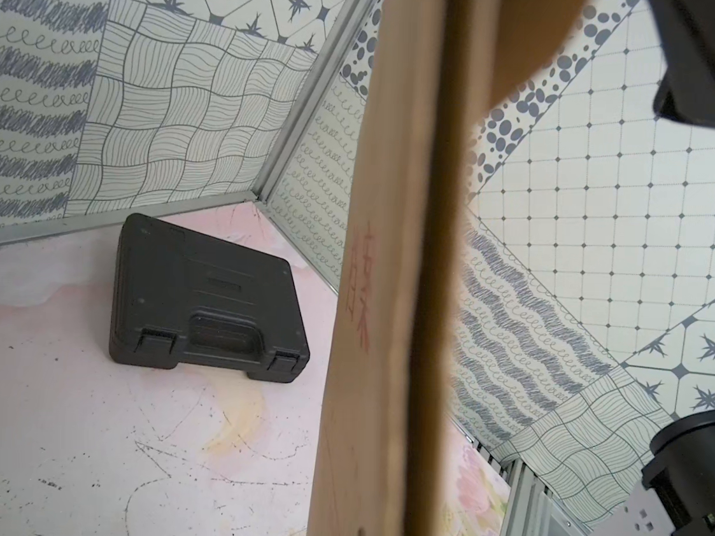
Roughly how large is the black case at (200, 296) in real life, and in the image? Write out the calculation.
True size ≈ 22.8 cm
Endpoints: (114, 286), (299, 308)
Size in the image = sqrt((299 - 114)^2 + (308 - 286)^2) = 186 px
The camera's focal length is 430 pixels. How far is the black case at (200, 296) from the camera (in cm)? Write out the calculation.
Distance from the camera = focal length * true size / size in the image = 430 * 22.8 / 186 = 52.7 cm
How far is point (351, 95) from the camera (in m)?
0.767
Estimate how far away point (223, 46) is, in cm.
57.1
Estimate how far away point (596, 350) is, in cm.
71.8
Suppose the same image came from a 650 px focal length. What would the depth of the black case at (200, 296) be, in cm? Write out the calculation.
Distance from the camera = focal length * true size / size in the image = 650 * 22.8 / 186 = 79.7 cm
